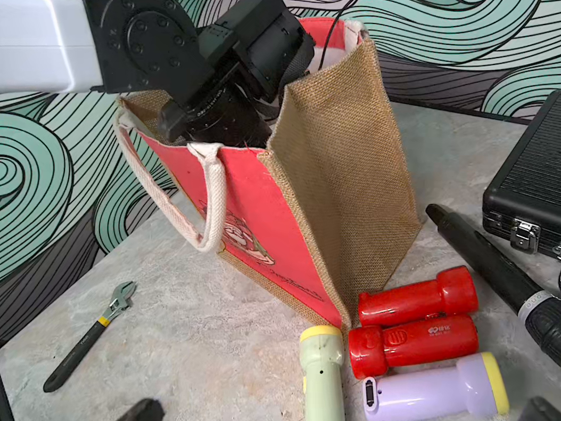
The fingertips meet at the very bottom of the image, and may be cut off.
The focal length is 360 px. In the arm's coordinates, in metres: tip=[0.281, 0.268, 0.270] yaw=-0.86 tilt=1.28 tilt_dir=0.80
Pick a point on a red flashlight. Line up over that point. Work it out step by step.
Red flashlight: at (438, 339)
Where the gripper would land: below the image
Gap right in the image ≈ 0.041 m
Gap up in the image ≈ 0.138 m
Image right, in the arm's axes = (cos(yaw), sin(yaw)) = (cos(-0.86), sin(-0.86)) = (0.652, -0.758)
Image up, in the arm's axes = (-sin(yaw), cos(yaw)) = (0.758, 0.652)
Move = gap right * image right + gap up * image up = 0.041 * (0.652, -0.758) + 0.138 * (0.758, 0.652) = (0.131, 0.059) m
New position = tip + move = (0.281, 0.268) + (0.131, 0.059) = (0.412, 0.327) m
Distance to move = sqrt(0.131^2 + 0.059^2) = 0.144 m
Lined up before the move (within 0.02 m)? 0.144 >= 0.02, so no
